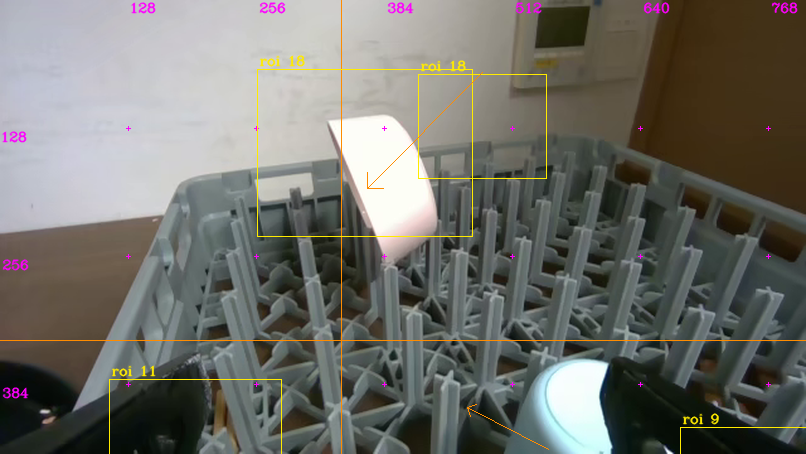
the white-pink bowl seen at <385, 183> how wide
Roughly 2.2 inches.
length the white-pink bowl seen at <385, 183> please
Roughly 4.0 inches.
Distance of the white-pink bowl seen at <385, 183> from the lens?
Roughly 10.6 inches.
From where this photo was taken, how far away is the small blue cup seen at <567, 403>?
Roughly 6.7 inches.
